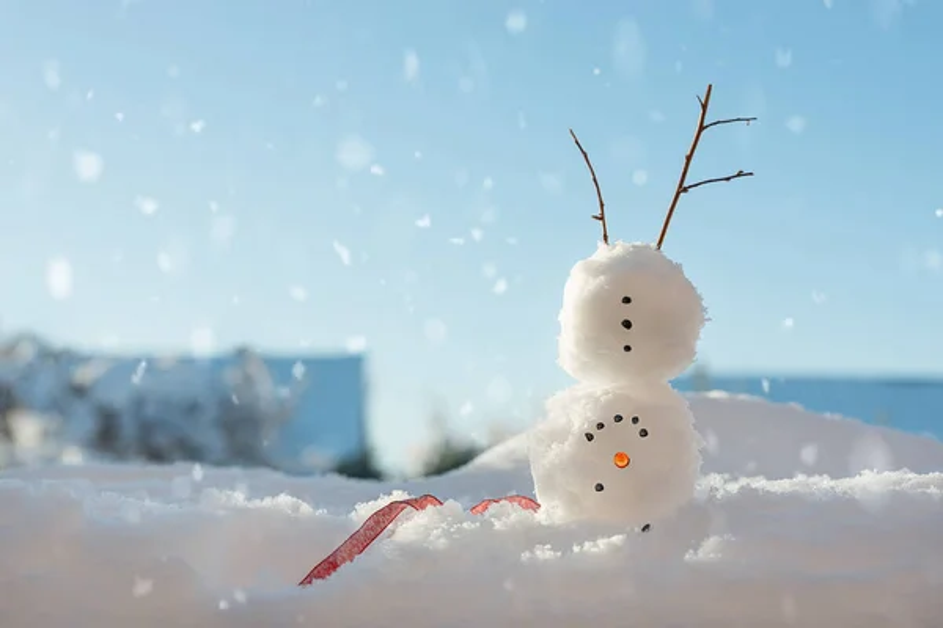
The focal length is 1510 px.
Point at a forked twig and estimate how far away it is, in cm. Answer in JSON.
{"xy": [690, 157], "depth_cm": 88.8}
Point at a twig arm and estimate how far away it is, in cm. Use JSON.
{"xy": [598, 190], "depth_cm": 89.0}
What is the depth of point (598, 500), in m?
0.830
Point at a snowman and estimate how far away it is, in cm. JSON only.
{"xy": [624, 382], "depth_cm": 84.8}
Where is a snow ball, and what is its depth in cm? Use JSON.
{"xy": [615, 454], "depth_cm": 83.1}
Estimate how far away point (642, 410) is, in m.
0.838
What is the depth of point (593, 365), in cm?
85.0
